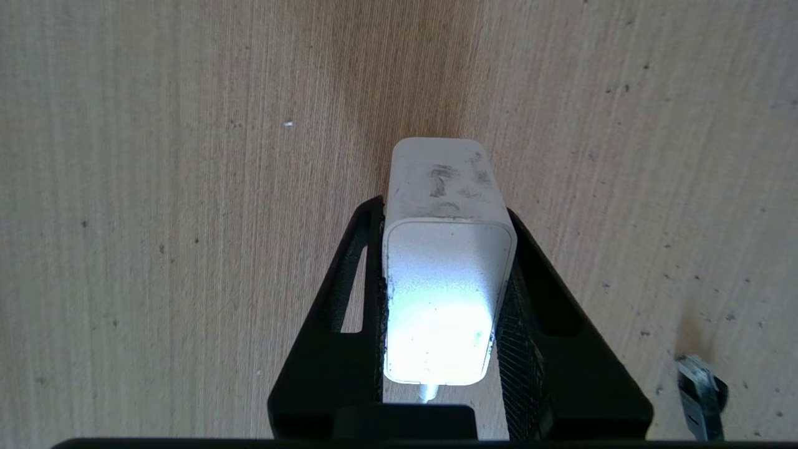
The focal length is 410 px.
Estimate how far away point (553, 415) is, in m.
0.065
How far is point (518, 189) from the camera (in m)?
0.146
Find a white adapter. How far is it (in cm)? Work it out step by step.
Pixel: (450, 239)
Edges: (383, 262), (508, 276)
Apparent size = sqrt((508 - 383)^2 + (276 - 262)^2) = 126 px
Actual size ≈ 3.0 cm
Distance = focal length * actual size / apparent size = 410 * 3.0 / 126 = 9.8 cm
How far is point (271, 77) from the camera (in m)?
0.134
